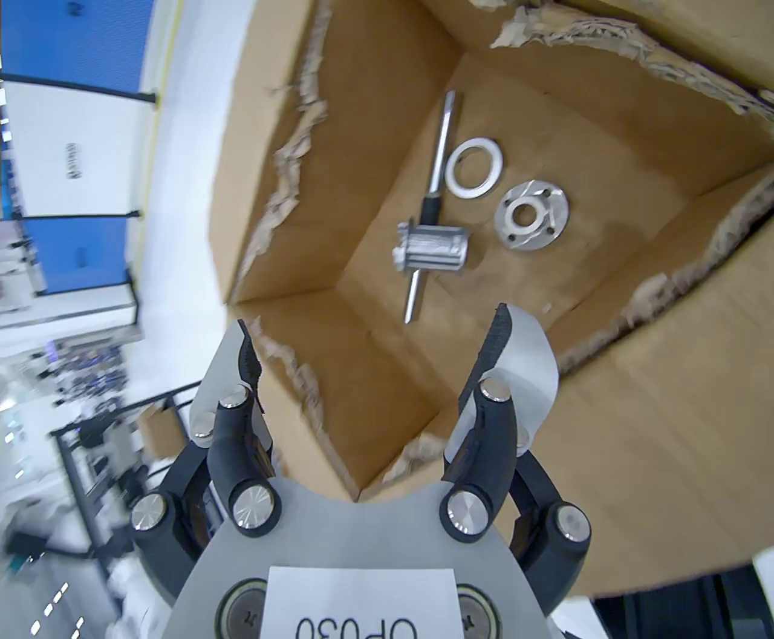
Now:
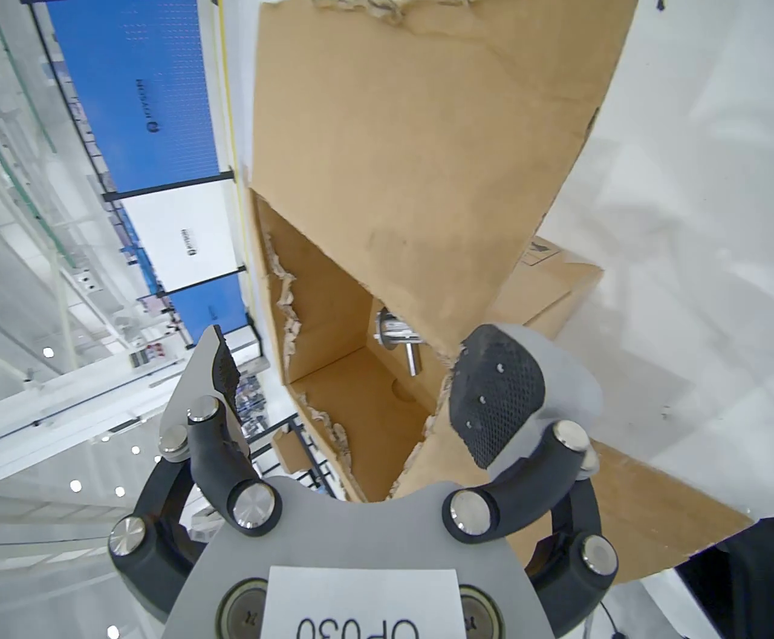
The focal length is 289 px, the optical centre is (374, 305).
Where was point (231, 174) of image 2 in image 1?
[153, 98]
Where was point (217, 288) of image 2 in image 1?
[95, 229]
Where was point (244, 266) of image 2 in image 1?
[138, 211]
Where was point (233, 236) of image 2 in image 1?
[134, 171]
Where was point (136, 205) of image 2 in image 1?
[22, 95]
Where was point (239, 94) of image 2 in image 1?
[196, 11]
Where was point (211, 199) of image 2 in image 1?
[119, 119]
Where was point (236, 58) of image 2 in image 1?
out of view
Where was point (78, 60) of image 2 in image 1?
out of view
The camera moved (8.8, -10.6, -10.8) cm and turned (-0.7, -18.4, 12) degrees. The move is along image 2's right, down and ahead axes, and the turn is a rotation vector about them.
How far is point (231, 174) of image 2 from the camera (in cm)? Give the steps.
Same point in image 1: (153, 98)
Lens distortion: too large to triangulate
Depth ≈ 290.1 cm
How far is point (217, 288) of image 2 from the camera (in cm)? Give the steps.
Same point in image 1: (95, 229)
Lens distortion: too large to triangulate
Depth ≈ 393.2 cm
